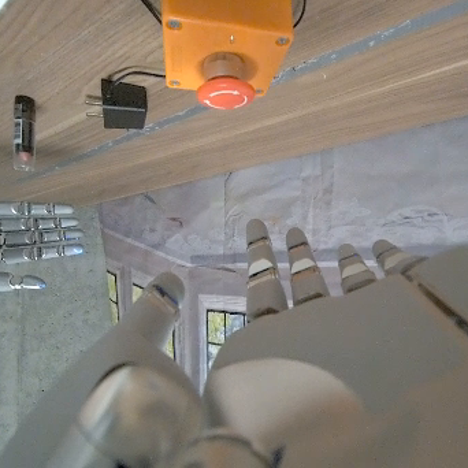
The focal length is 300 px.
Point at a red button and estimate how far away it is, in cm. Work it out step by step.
Location: (225, 92)
Endpoints: (197, 93), (253, 93)
Apparent span = 253 - 197 = 56 px
Actual span ≈ 3.6 cm
Depth = focal length * actual span / apparent span = 300 * 3.6 / 56 = 19.3 cm
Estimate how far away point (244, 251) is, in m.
0.652
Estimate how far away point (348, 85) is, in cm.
36.7
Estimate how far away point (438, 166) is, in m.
0.483
